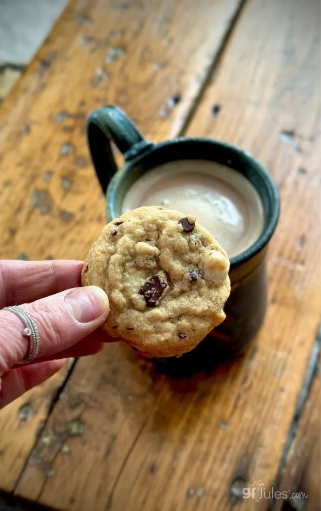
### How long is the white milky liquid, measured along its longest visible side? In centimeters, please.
around 7.0 cm

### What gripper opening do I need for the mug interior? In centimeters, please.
About 8.3 cm.

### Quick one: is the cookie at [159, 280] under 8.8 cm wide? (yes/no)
yes

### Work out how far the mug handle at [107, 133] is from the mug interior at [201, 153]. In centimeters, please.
That's roughly 5.3 cm.

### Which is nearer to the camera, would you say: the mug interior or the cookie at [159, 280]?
The cookie, I think.

